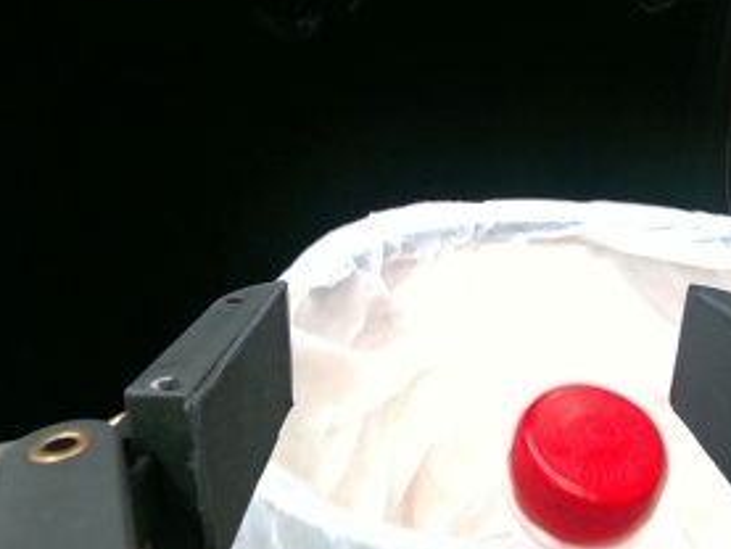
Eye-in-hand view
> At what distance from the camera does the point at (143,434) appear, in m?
0.070 metres
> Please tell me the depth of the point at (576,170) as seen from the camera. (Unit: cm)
124.5 centimetres
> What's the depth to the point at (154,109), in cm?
91.7 centimetres
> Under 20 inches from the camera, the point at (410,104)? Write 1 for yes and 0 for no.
0
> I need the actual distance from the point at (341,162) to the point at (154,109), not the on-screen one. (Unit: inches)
12.4 inches
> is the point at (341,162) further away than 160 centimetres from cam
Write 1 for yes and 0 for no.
0
